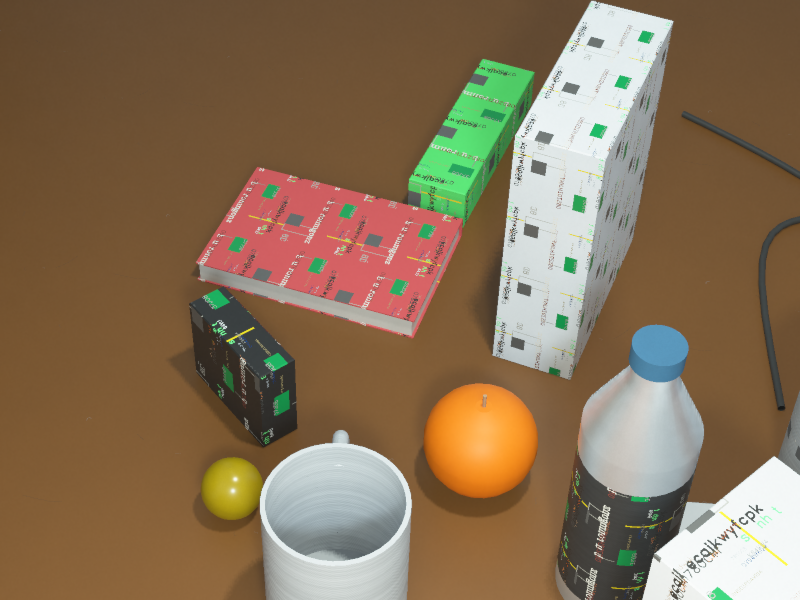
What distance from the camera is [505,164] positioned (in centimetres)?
123.6

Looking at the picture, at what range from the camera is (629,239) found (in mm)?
1157

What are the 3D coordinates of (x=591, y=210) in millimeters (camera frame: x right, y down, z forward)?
(122, -57, 958)

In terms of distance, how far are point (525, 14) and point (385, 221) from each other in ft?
1.081

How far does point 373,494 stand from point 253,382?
125 millimetres

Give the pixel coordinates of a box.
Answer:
[472, 140]

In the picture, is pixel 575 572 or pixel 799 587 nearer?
pixel 799 587

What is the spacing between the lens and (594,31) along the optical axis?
101.9cm

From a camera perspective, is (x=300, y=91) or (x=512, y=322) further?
(x=300, y=91)

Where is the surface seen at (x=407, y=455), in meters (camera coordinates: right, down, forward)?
(0.005, 0.105, 1.022)

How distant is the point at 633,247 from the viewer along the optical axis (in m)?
1.171

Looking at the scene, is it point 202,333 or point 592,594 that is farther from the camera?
point 202,333

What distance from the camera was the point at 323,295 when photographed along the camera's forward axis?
1.100 m

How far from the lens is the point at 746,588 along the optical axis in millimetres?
746

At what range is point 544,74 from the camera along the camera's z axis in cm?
132.3

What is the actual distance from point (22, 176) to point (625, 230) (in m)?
0.481

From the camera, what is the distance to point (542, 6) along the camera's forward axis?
1.395 meters

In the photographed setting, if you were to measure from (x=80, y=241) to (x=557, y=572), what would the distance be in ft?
1.505

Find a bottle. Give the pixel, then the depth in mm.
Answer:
[630, 472], 827 mm
